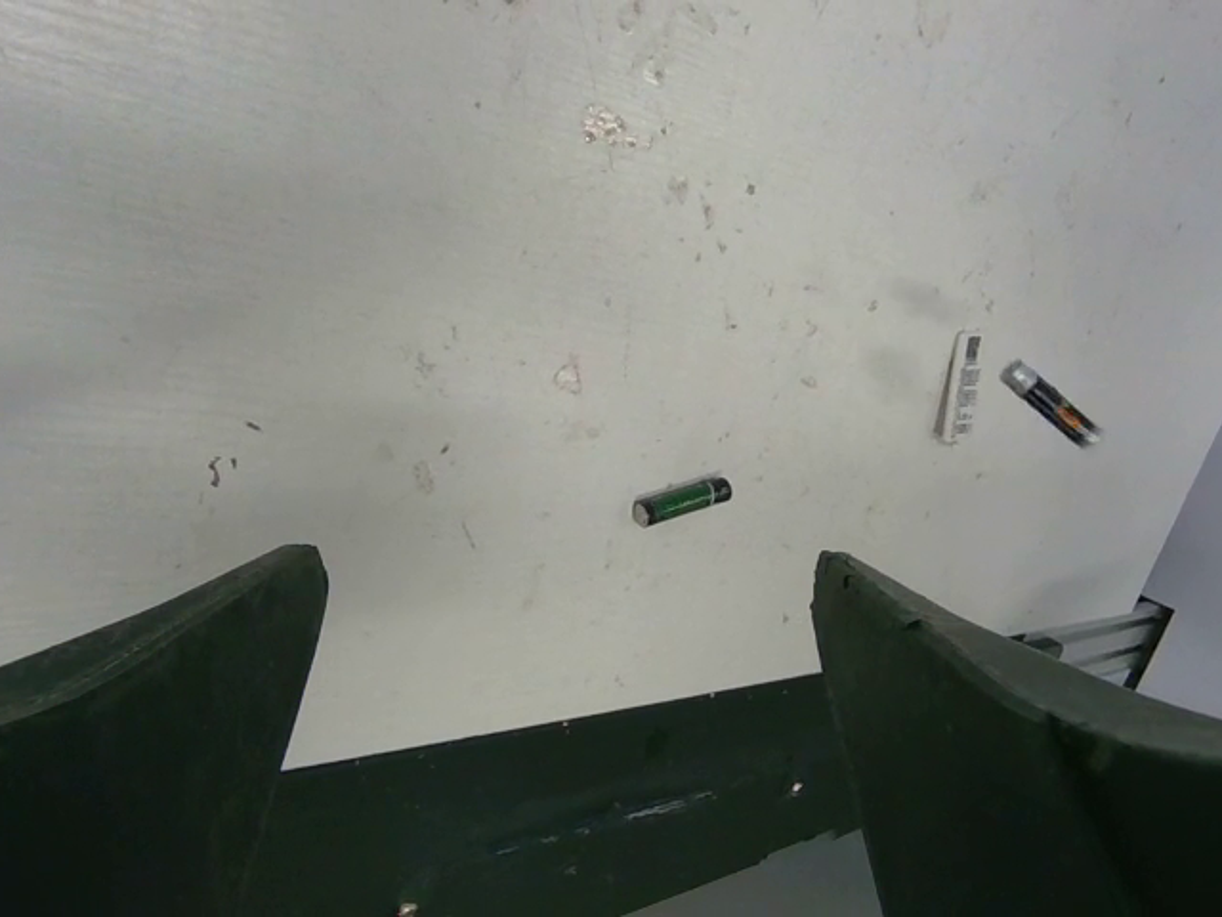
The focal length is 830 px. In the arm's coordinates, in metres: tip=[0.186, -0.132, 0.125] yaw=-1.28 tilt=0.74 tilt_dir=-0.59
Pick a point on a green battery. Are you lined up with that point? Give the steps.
Green battery: at (709, 491)
Spot straight below the gripper: (345, 380)
Gap right in the picture ≈ 0.137 m
Gap up in the picture ≈ -0.072 m
Picture right, in the arm's axes = (cos(yaw), sin(yaw)) = (cos(-1.28), sin(-1.28)) = (0.287, -0.958)
Picture up, in the arm's axes = (-sin(yaw), cos(yaw)) = (0.958, 0.287)
Move = gap right · picture right + gap up · picture up = 0.137 · (0.287, -0.958) + (-0.072) · (0.958, 0.287) = (-0.030, -0.152) m
Target = tip + move = (0.186, -0.132) + (-0.030, -0.152) = (0.156, -0.284) m
Length of the move = √((-0.030)² + (-0.152)²) = 0.155 m
Lined up (within 0.02 m)? 0.155 ≥ 0.02, so no
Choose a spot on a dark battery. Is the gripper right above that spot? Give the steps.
Dark battery: at (1024, 381)
Spot straight below the gripper: (345, 380)
Gap right in the picture ≈ 0.353 m
Gap up in the picture ≈ -0.066 m
Picture right, in the arm's axes = (cos(yaw), sin(yaw)) = (cos(-1.28), sin(-1.28)) = (0.287, -0.958)
Picture up, in the arm's axes = (-sin(yaw), cos(yaw)) = (0.958, 0.287)
Move = gap right · picture right + gap up · picture up = 0.353 · (0.287, -0.958) + (-0.066) · (0.958, 0.287) = (0.038, -0.357) m
Target = tip + move = (0.186, -0.132) + (0.038, -0.357) = (0.224, -0.489) m
Length of the move = √(0.038² + (-0.357)²) = 0.359 m
Lined up (within 0.02 m)? 0.359 ≥ 0.02, so no
